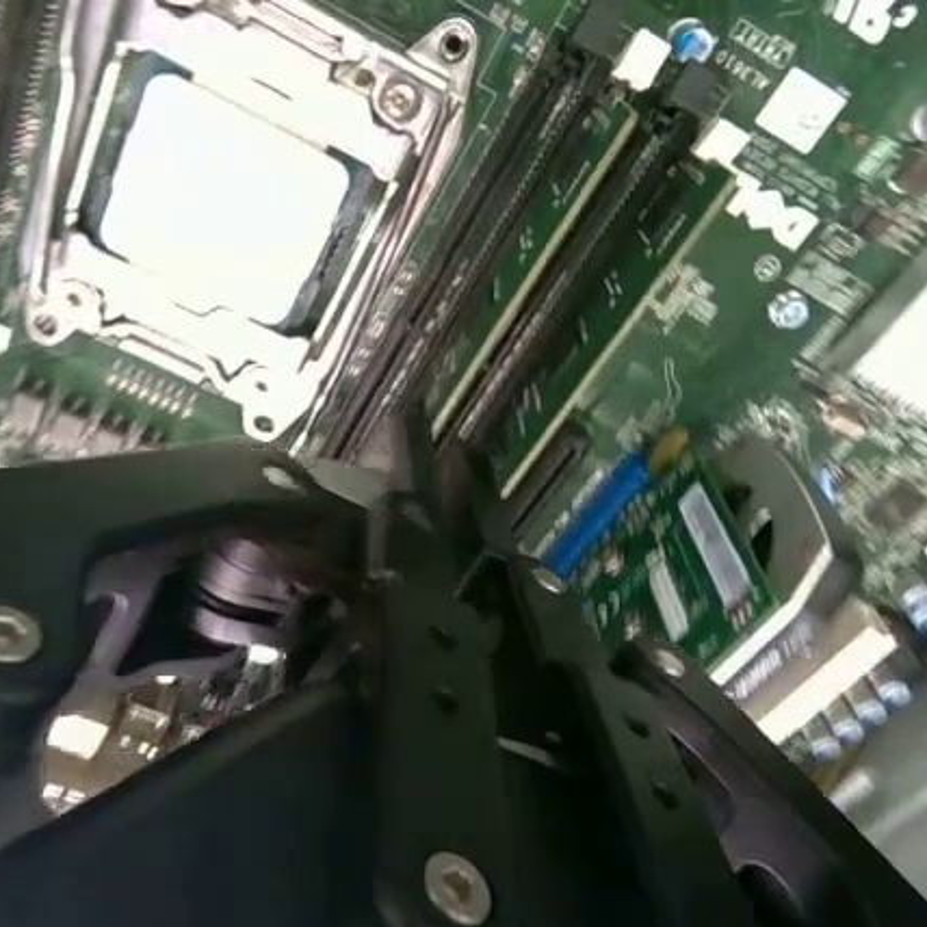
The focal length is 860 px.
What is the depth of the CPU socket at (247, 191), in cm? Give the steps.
Real size ≈ 6.9 cm
Opposite edges: (83, 136), (406, 244)
Size in pixels = √((406 - 83)² + (244 - 136)²) = 341 px
Depth = focal length · real size / size in pixels = 860 · 6.9 / 341 = 17.4 cm
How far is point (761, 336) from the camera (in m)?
0.20
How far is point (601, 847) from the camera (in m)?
0.08
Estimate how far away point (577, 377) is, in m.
0.17
